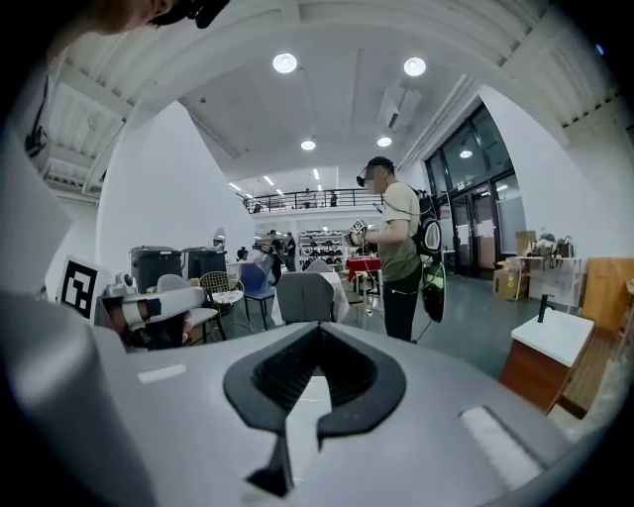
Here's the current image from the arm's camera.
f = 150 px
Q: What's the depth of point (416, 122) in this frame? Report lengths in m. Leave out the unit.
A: 3.85
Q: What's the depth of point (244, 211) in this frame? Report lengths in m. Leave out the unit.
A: 4.08
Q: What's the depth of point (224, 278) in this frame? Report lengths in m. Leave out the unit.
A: 2.10
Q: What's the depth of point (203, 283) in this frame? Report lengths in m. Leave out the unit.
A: 1.68
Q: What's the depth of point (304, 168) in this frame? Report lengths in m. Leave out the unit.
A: 6.69
